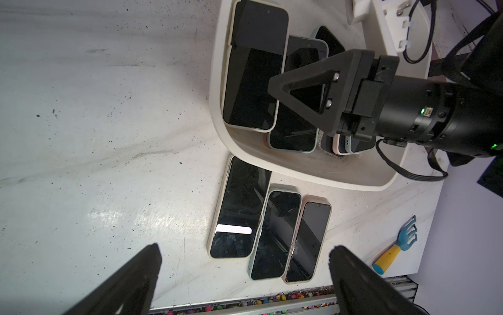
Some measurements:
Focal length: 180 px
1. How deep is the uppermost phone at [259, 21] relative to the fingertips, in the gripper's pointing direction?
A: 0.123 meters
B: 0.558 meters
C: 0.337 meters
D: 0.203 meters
D
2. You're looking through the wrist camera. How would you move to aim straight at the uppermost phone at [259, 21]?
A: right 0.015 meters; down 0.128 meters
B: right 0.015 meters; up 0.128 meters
B
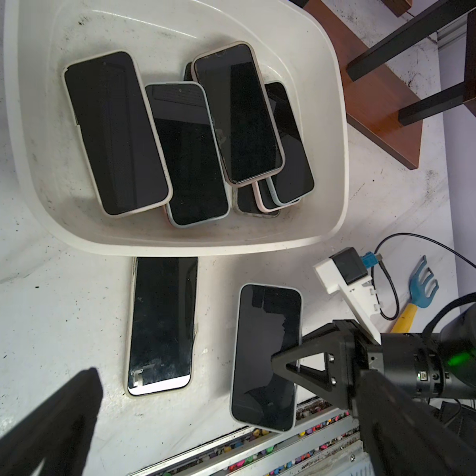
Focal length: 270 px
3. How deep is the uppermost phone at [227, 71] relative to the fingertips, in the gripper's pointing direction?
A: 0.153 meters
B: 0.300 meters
B
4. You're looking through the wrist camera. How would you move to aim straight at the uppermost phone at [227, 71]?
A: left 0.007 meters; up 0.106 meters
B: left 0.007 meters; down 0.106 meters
A
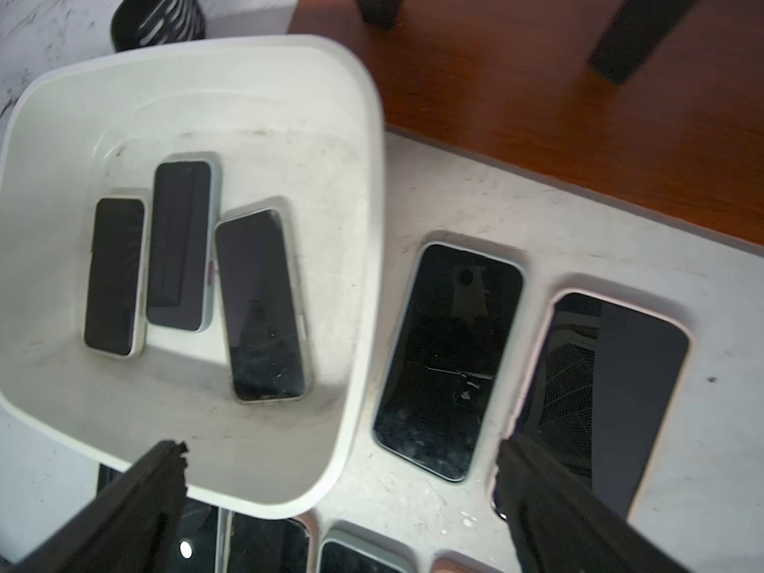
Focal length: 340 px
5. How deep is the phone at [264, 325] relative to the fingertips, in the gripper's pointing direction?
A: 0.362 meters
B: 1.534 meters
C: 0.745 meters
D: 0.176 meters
D
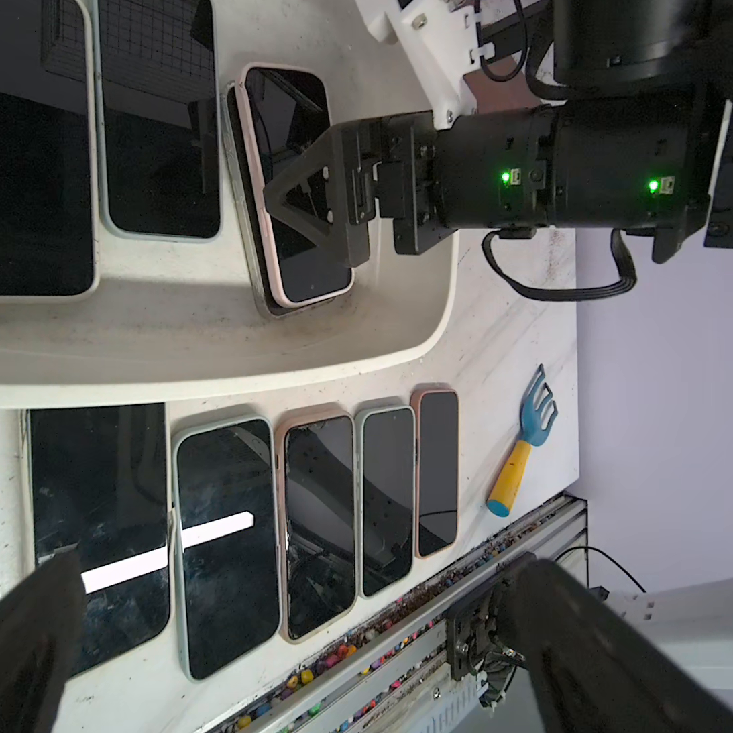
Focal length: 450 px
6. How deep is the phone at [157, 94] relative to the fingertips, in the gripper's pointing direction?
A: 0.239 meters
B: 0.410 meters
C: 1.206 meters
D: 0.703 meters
A
